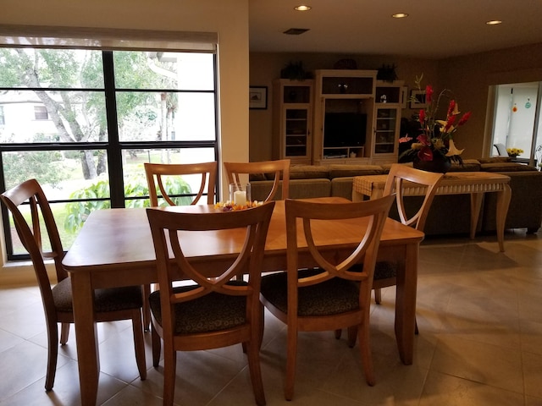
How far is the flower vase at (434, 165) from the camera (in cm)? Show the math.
Edges: (413, 164), (450, 165)
Actual size: about 30.4 cm
Size in pixels = sqrt((450 - 413)^2 + (165 - 164)^2) = 37 px
Focal length: about 410 px
Distance from the camera = focal length * actual size / size in pixels = 410 * 30.4 / 37 = 336.9 cm
